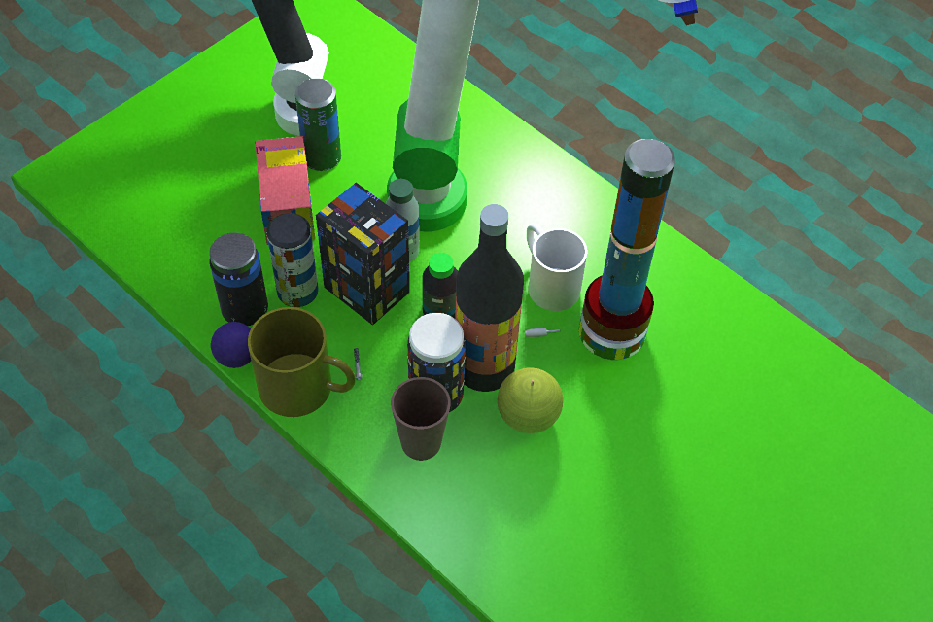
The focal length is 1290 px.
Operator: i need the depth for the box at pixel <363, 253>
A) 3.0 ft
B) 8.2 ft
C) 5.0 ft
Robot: C)
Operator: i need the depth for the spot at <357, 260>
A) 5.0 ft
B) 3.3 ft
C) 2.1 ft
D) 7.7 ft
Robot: A)
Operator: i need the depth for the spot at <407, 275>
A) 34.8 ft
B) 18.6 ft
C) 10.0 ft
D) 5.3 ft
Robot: D)
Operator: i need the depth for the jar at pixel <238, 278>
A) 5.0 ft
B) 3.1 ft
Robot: A)
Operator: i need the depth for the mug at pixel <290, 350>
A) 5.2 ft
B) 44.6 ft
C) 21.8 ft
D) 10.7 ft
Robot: A)
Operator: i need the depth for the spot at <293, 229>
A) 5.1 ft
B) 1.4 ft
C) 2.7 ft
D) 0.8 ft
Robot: A)
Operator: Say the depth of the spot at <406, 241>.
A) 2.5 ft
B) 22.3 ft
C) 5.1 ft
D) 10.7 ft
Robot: C)
